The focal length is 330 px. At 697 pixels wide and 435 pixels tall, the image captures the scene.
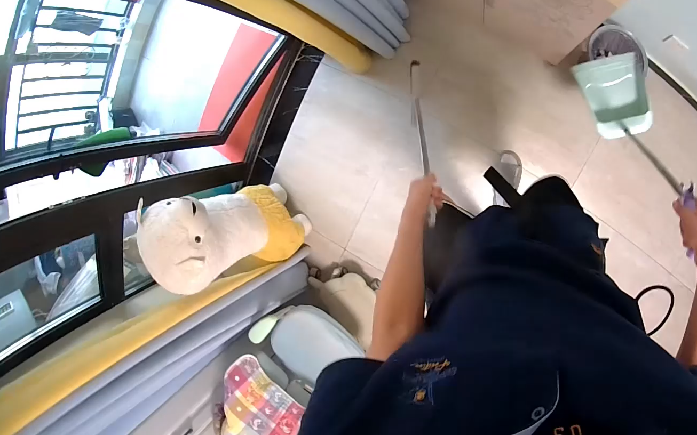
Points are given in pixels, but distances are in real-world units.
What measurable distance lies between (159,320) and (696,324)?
4.385 ft

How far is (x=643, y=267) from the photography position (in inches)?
41.89

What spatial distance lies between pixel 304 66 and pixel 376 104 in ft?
1.45

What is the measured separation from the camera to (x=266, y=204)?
137.2cm

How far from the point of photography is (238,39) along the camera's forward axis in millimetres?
1656

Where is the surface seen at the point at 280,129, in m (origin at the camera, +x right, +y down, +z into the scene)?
(-0.373, -0.465, 1.690)

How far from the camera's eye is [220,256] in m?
1.03

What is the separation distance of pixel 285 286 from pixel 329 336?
0.42 m

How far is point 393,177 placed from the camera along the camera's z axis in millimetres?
1557

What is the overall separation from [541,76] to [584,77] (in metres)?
0.29

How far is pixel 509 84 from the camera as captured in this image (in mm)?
1149

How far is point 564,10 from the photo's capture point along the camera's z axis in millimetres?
623

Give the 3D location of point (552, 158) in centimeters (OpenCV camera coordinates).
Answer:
(83.6, -25.4, 115.7)

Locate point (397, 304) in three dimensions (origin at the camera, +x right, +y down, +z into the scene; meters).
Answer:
(0.072, 0.134, 0.487)

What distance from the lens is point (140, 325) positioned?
0.91 metres

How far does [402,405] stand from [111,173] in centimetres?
268.9

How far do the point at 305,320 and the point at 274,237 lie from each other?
36.9 cm

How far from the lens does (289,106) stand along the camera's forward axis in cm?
166.0
